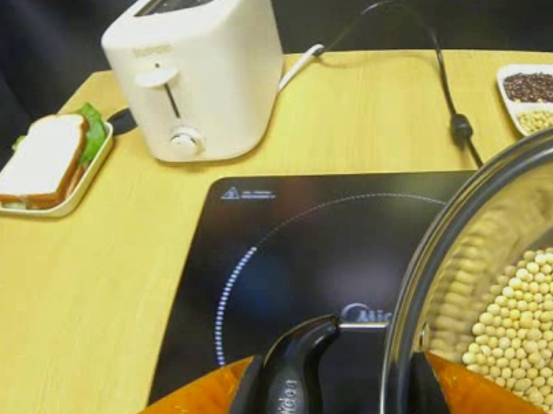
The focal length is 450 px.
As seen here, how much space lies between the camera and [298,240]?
28.5 cm

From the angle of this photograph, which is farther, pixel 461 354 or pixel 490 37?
pixel 490 37

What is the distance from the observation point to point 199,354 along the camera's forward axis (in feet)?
0.785

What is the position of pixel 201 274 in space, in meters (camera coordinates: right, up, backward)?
(-0.049, -0.050, -0.279)

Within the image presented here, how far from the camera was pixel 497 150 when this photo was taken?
36.9cm

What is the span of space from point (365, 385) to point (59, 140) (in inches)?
15.39

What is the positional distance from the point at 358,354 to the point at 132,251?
8.96 inches

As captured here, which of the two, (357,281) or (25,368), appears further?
(25,368)

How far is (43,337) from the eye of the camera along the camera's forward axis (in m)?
0.308

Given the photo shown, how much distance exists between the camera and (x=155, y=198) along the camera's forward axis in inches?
15.73

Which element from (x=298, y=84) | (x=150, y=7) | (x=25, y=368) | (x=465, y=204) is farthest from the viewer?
(x=298, y=84)

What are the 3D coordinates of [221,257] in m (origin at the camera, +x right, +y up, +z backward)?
(-0.036, -0.037, -0.285)

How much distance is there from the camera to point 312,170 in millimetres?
397

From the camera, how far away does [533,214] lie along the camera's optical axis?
7.29 inches

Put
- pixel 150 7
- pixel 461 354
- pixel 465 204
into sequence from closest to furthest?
pixel 465 204 < pixel 461 354 < pixel 150 7

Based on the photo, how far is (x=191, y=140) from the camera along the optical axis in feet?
1.247

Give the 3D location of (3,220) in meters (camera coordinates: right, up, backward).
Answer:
(-0.299, -0.022, -0.412)

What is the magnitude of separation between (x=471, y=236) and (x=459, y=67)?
15.47 inches

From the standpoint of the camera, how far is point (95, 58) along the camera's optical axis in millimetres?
641

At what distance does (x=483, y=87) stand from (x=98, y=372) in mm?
491

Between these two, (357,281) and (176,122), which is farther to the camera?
(176,122)

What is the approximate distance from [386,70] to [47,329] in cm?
47.5

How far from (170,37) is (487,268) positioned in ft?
0.928
